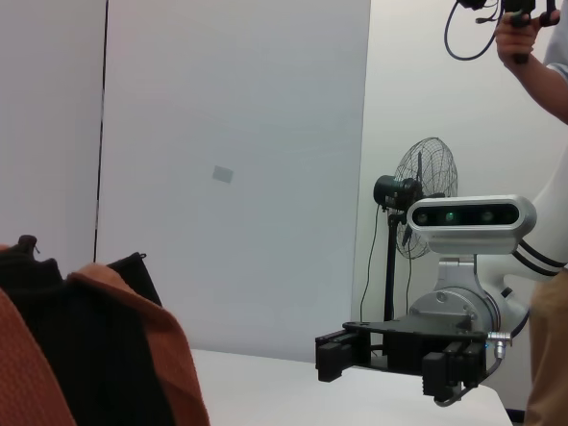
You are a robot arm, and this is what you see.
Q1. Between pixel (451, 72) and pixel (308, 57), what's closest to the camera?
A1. pixel (308, 57)

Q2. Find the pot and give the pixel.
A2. not in frame

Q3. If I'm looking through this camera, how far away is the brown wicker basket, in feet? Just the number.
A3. not in view

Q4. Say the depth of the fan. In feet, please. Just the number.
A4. 6.8

